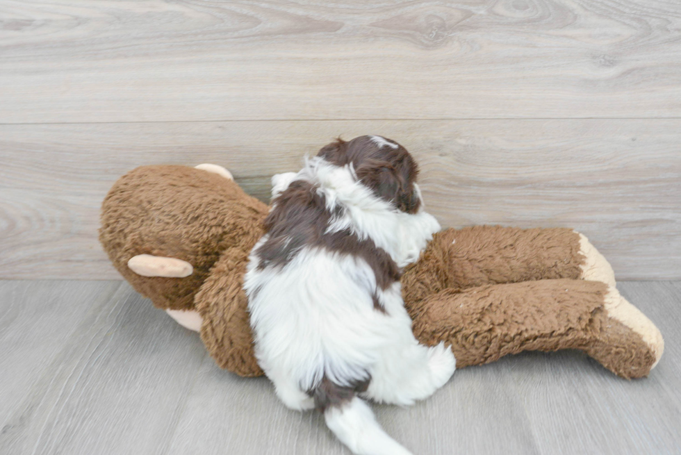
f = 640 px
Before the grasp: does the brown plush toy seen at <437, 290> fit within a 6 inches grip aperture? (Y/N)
N
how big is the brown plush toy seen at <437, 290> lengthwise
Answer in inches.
about 20.5 inches
